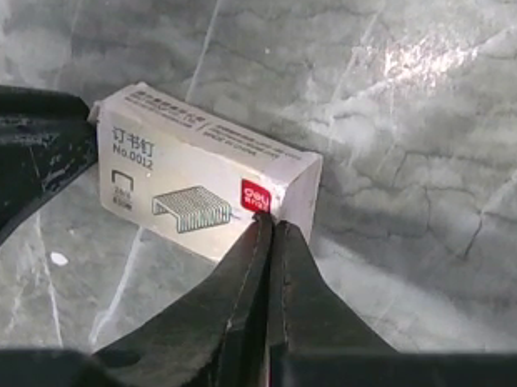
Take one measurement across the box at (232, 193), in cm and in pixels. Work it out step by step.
Physical span ≈ 5.7 cm
Opposite edges: (99, 139), (311, 225)
Span in the image = √((311 − 99)² + (225 − 139)²) = 229 px
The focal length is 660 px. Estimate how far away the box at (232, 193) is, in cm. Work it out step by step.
Distance from the camera = focal length × physical span ÷ span in the image = 660 × 5.7 ÷ 229 = 16.4 cm
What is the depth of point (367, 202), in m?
0.149
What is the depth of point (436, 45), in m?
0.128
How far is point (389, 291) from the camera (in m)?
0.155
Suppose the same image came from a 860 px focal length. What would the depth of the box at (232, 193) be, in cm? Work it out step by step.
Distance from the camera = focal length × physical span ÷ span in the image = 860 × 5.7 ÷ 229 = 21.4 cm
